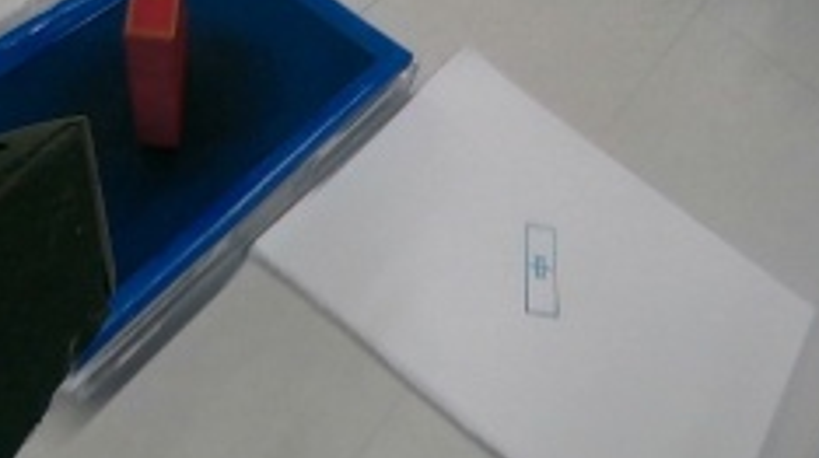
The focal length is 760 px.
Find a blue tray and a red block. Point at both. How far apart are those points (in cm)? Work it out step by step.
Blue tray: at (379, 61), depth ~ 23.3 cm
Red block: at (155, 40), depth ~ 16.5 cm
Gap in the image plane ~ 4.6 cm
Depth gap = 23.3 - 16.5 = 6.8 cm
Straight-line distance = sqrt(gap in the image plane**2 + depth gap**2) = sqrt(4.6**2 + 6.8**2) = 8.2 cm
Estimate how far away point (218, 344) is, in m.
0.191
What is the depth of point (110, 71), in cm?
20.7
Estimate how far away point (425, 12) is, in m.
0.269
